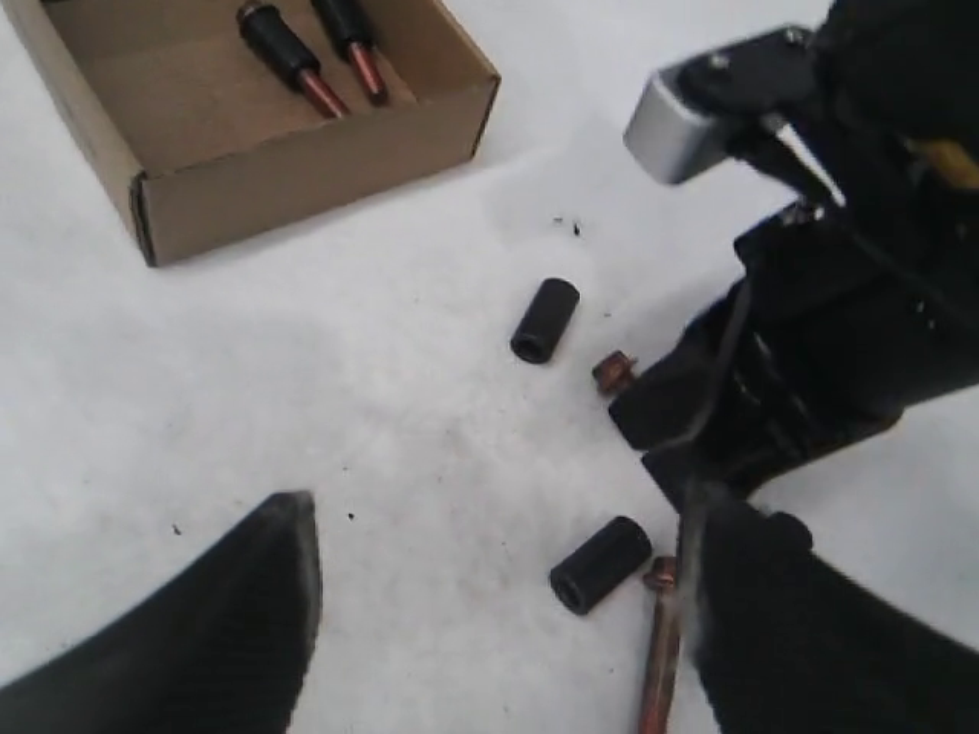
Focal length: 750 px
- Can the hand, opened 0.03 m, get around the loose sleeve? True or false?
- True
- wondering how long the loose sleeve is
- 0.036 m
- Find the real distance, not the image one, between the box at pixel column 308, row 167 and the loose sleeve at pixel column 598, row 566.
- 0.173 m
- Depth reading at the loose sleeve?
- 0.245 m
